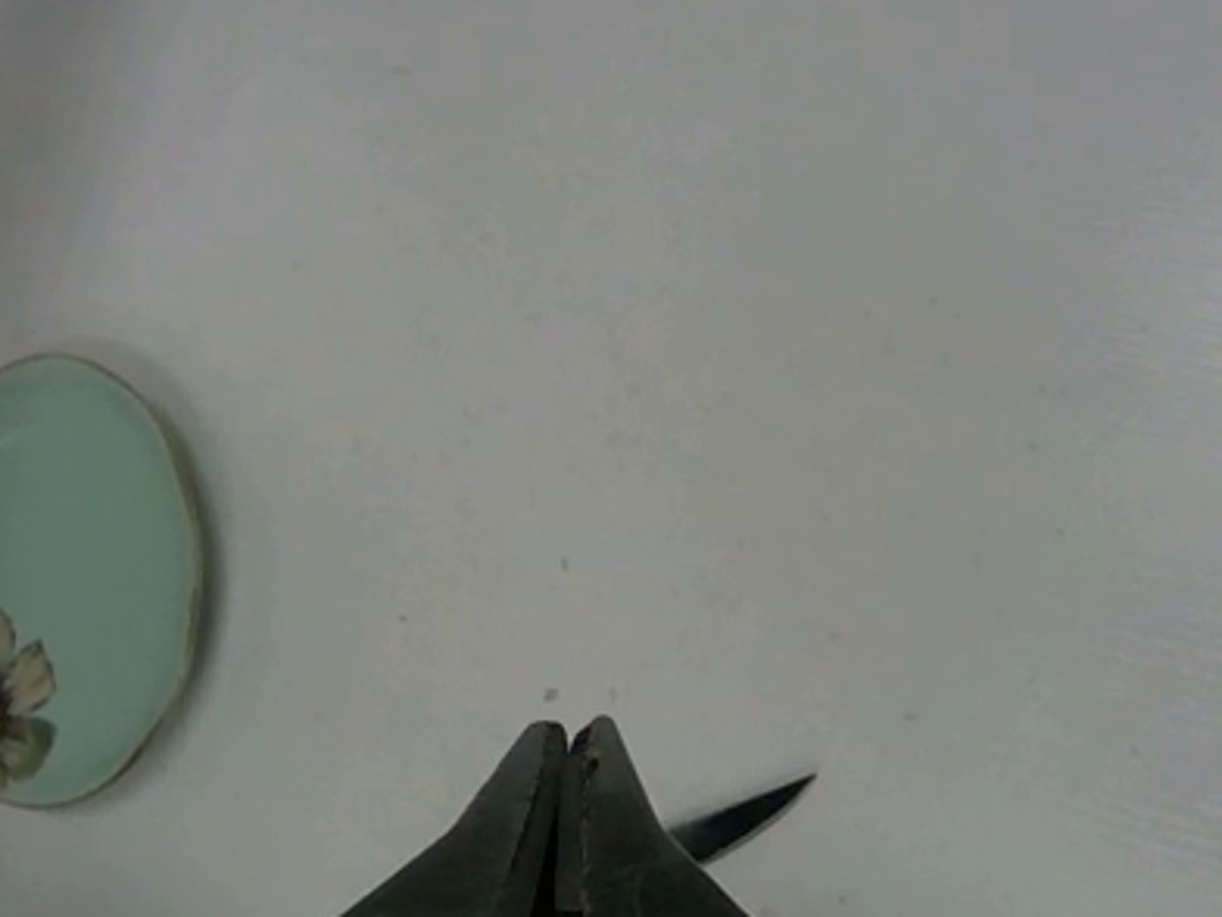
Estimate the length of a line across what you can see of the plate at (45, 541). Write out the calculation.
Physical span: about 20.3 cm
Edge pixels: (43, 357), (43, 806)
Apparent span = 806 - 357 = 449 px
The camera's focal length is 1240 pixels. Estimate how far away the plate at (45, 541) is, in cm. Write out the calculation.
Depth = focal length * physical span / apparent span = 1240 * 20.3 / 449 = 56.1 cm
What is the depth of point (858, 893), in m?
0.391
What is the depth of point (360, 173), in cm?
49.1
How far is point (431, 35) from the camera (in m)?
0.478
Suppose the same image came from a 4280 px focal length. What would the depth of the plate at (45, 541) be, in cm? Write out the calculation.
Depth = focal length * physical span / apparent span = 4280 * 20.3 / 449 = 193.5 cm
